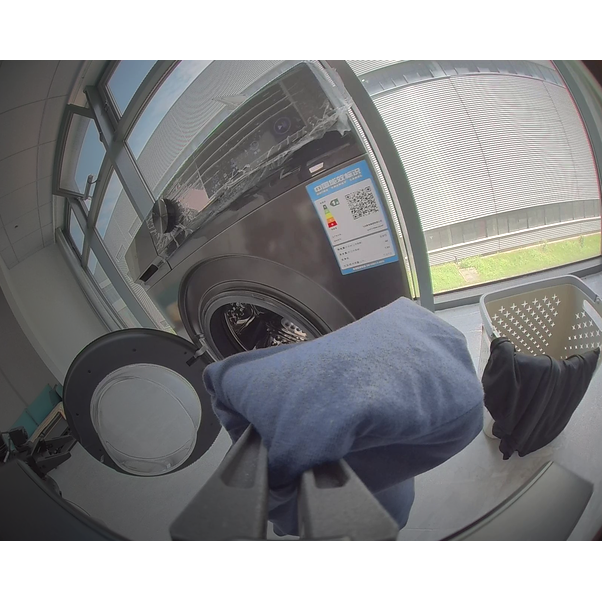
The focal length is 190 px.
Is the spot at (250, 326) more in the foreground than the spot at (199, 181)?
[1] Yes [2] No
[2]

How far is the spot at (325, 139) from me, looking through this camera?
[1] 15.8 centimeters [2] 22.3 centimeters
[1]

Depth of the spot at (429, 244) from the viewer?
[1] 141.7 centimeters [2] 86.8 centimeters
[2]

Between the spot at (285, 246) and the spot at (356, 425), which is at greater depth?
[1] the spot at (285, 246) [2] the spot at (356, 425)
[1]

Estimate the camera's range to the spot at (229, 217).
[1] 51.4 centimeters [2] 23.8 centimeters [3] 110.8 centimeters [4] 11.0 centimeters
[2]

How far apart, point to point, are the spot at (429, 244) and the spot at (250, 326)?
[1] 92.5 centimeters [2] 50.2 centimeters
[1]

